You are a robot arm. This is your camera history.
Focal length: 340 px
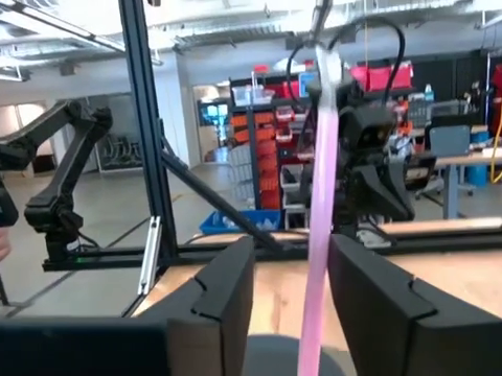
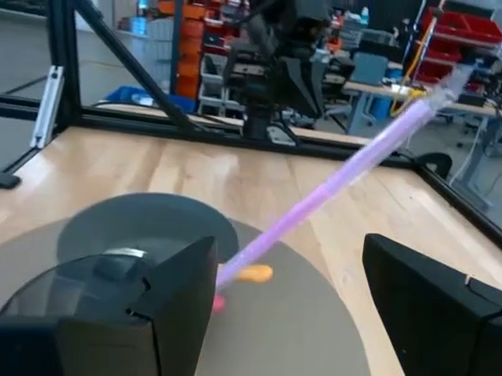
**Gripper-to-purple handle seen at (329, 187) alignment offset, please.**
It needs 2.1 centimetres right and 0.5 centimetres up.

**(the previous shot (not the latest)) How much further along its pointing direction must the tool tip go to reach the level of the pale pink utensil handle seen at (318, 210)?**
Close to 1.3 centimetres.

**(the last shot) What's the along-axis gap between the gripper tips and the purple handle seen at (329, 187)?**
I'd say 4.2 centimetres.

